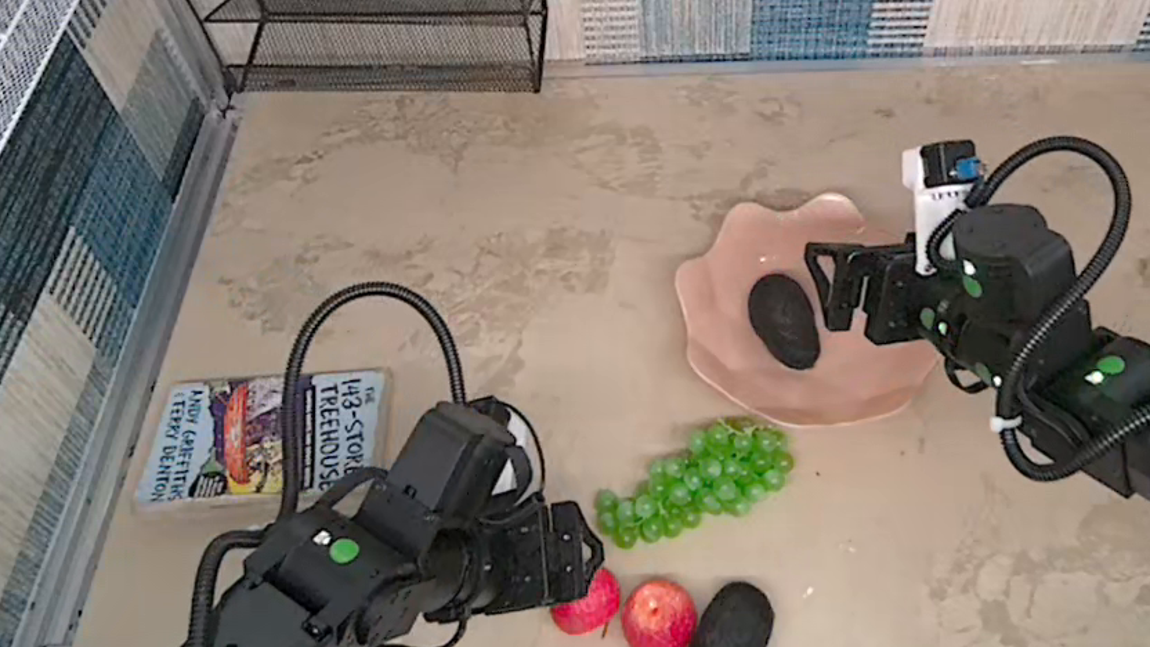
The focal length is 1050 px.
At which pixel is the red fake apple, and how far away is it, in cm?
(660, 618), 79.5 cm
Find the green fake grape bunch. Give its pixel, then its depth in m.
(723, 469), 0.863 m
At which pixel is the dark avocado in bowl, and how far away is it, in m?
(781, 311), 0.948 m
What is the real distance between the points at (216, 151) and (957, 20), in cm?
87.5
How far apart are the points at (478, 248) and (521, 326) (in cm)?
10.6
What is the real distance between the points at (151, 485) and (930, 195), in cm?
68.7
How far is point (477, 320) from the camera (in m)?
1.022
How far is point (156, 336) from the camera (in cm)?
104.2
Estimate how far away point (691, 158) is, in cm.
115.5
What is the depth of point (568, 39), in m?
1.237
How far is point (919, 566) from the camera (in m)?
0.870
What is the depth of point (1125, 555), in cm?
87.2
